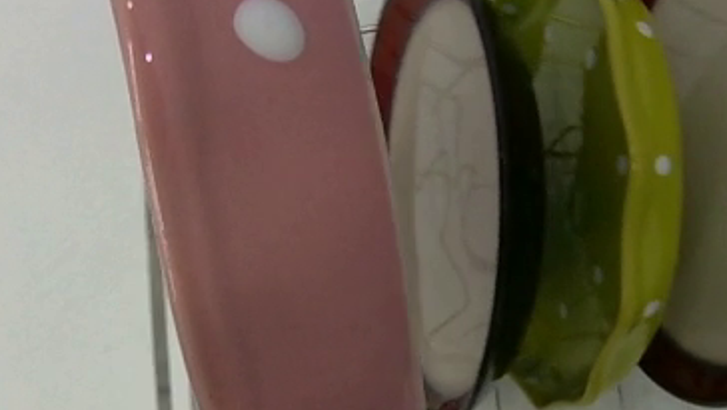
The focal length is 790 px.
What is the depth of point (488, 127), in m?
0.29
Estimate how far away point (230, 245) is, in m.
0.08
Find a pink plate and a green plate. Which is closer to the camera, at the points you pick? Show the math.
Pink plate: at (260, 199), depth ≈ 7.8 cm
Green plate: at (600, 179), depth ≈ 27.1 cm
Depths: 7.8 < 27.1
Closer: pink plate
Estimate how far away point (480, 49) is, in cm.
29.7
